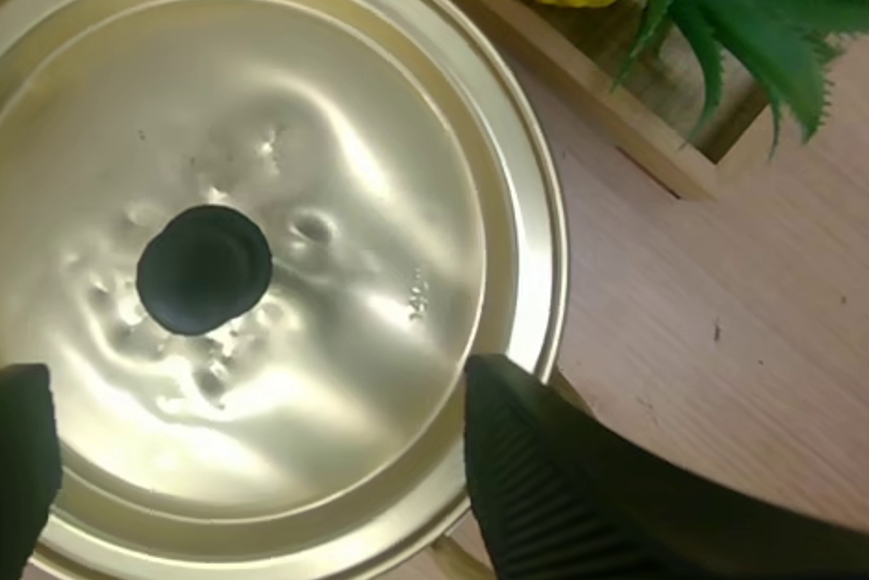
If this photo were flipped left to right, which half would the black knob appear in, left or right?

right

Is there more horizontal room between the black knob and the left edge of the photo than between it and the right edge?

no

